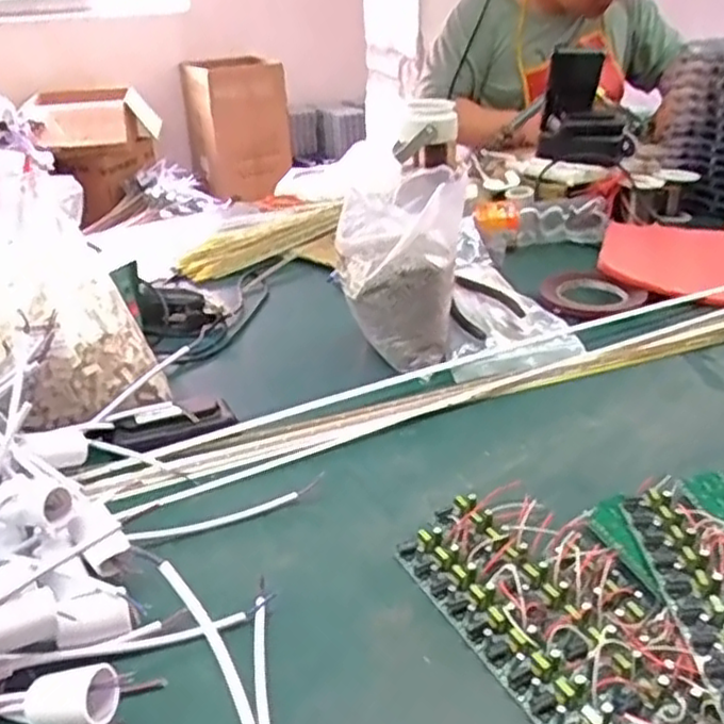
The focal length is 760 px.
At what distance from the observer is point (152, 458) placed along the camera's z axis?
2.016 ft

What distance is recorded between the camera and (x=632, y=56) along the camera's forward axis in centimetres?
189.8

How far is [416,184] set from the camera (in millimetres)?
771

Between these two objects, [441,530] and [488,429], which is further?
[488,429]

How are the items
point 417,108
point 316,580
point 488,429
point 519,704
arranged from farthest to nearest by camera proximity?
point 417,108, point 488,429, point 316,580, point 519,704

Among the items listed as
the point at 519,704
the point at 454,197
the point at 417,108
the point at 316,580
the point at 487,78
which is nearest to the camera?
the point at 519,704

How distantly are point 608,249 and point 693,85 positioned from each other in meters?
0.33

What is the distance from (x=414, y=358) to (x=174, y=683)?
0.39 metres

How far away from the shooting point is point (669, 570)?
1.550ft

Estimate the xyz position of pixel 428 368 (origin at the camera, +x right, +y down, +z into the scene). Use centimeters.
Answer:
(6.5, 0.7, 73.9)

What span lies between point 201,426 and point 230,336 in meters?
0.21

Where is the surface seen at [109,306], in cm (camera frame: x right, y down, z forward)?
(-22.5, -5.0, 67.3)

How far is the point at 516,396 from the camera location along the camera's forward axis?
691 mm

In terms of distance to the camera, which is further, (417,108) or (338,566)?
(417,108)

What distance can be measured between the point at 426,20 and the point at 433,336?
2186 millimetres

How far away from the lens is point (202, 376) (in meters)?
0.81

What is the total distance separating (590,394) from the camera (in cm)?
68.4

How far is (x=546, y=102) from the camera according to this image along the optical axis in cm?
119.1

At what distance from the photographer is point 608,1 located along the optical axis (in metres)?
1.61

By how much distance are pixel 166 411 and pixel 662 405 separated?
17.29 inches

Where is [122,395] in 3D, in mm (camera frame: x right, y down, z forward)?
(-209, 29, 664)

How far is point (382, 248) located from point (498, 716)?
1.500ft

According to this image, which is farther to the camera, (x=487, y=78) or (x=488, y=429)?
(x=487, y=78)
